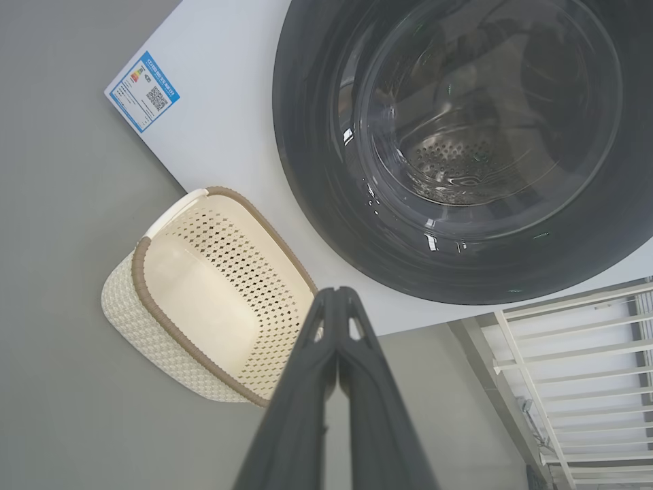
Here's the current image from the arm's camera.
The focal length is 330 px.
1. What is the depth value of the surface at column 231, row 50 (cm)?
Approximately 38.1 cm.
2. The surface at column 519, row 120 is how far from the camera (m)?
Approximately 0.349 m.
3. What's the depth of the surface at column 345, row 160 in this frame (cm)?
Approximately 40.7 cm.
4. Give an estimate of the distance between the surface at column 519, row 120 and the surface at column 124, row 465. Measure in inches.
Approximately 23.1 in.
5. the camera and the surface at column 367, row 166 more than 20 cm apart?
Yep.
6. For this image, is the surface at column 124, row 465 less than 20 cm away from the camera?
Nope.
